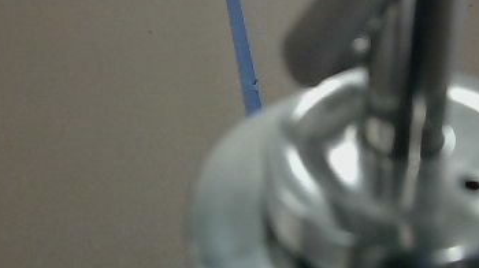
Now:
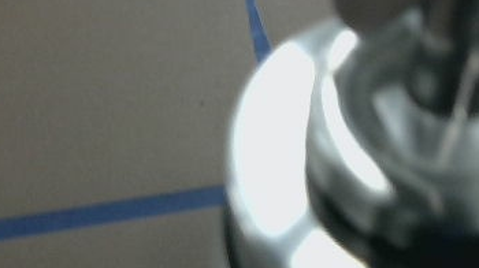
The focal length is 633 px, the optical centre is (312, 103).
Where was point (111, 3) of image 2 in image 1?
[119, 145]
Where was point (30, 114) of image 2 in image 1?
[34, 265]
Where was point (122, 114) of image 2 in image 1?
[128, 265]
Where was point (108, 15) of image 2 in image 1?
[116, 158]
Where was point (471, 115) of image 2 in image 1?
moved
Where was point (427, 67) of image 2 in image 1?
moved
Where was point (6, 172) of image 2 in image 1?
out of view
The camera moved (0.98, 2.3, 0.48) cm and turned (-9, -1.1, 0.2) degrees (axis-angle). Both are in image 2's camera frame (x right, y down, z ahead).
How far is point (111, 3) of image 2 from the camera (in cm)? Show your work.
Match in image 1: (119, 145)
Lens distortion: small
Corrected for the turn = (119, 145) rotated by (9, 1.1, -0.2) degrees = (132, 46)
Shift in y = 46 − 3 = 43 px
Pixels from centre = 46 − 103 = -57 px
Depth = (focal length × move down − pixels from centre × move ahead) ÷ shift = (633 × 2.3 − (-57) × 0.48) ÷ 43 = (1455.9 − (-27.36)) ÷ 43 = 1483.26 ÷ 43 = 34.5 cm
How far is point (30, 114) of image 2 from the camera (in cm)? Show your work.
Match in image 1: (34, 265)
Lens distortion: small
Corrected for the turn = (34, 265) rotated by (9, 1.1, -0.2) degrees = (56, 162)
Shift in y = 162 − 114 = 48 px
Pixels from centre = 162 − 103 = 59 px
Depth = (focal length × move down − pixels from centre × move ahead) ÷ shift = (633 × 2.3 − 59 × 0.48) ÷ 48 = (1455.9 − 28.32) ÷ 48 = 1427.58 ÷ 48 = 29.7 cm
